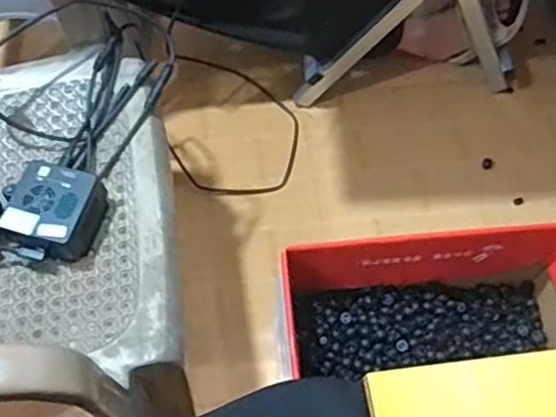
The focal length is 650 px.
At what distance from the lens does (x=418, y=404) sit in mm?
382

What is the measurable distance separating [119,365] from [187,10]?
1.751ft

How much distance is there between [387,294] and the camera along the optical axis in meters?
0.865

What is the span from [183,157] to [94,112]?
0.360 metres

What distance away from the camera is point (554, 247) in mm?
832

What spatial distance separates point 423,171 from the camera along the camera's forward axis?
1.066 metres

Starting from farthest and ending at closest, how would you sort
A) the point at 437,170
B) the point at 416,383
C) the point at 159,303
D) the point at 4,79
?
the point at 437,170, the point at 4,79, the point at 159,303, the point at 416,383

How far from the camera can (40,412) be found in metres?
0.854

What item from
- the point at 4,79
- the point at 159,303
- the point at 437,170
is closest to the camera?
the point at 159,303

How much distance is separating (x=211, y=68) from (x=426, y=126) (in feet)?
1.254

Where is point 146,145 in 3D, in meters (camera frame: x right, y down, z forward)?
(-0.139, -0.066, 0.685)

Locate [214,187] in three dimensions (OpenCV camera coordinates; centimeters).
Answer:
(-10.0, -3.2, 101.9)

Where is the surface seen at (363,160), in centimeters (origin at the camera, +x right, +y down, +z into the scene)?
(14.0, -7.9, 107.2)

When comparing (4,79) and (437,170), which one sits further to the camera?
(437,170)

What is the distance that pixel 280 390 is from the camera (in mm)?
416

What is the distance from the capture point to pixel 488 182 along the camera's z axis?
3.458 feet

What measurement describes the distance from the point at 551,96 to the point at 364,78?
0.325 meters

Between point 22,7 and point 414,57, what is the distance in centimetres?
65.0

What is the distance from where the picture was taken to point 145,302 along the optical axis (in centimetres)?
59.4

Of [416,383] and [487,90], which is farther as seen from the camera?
[487,90]

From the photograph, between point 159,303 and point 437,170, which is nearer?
point 159,303

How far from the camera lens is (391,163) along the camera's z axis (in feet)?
3.510

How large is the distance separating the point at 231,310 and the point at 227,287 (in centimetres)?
3.6
